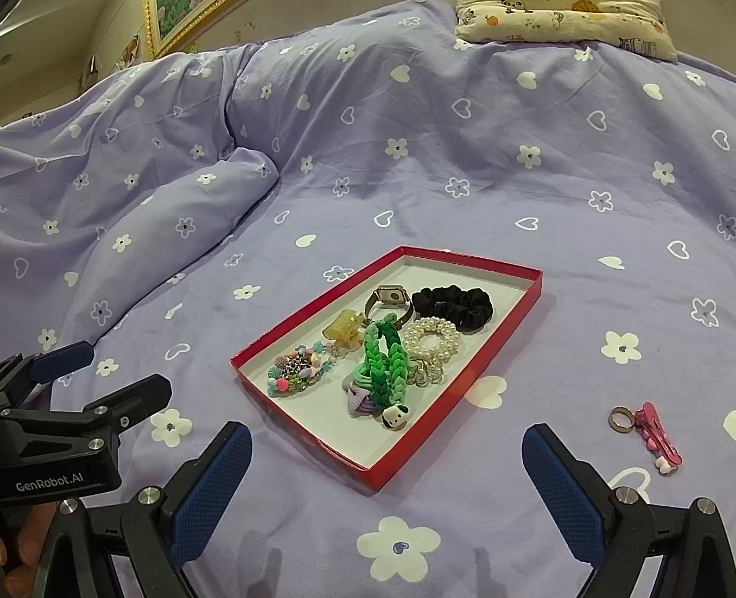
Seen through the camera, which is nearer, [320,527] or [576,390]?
[320,527]

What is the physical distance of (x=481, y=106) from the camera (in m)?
0.490

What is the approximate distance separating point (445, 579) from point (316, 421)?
171 mm

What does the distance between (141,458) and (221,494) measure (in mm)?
227

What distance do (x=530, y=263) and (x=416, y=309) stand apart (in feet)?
0.541

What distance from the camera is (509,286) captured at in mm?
372

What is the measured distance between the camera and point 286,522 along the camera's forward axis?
0.165 m

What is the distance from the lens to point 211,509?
7.1cm

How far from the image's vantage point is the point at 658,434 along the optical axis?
15.5 cm

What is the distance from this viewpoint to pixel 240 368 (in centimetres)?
33.3

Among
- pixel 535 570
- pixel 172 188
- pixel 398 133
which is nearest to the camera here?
pixel 535 570

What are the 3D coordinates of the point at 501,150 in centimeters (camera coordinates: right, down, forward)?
(22.0, -25.7, 49.6)

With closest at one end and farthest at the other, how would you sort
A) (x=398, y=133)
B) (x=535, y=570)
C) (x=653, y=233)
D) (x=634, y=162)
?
(x=535, y=570) → (x=653, y=233) → (x=634, y=162) → (x=398, y=133)

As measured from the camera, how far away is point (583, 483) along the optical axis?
0.063 meters

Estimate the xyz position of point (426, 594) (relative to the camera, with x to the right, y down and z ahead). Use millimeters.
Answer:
(27, 143, 114)

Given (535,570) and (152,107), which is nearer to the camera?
(535,570)

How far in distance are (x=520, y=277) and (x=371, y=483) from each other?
28.3 cm

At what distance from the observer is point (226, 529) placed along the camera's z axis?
16.2 centimetres

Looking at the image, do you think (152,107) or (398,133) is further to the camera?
(152,107)

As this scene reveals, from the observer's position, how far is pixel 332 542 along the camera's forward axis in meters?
0.149

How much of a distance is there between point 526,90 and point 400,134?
24.8cm

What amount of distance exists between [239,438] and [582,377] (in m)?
0.261

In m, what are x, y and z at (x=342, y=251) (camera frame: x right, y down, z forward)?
(-0.041, -0.076, 0.530)
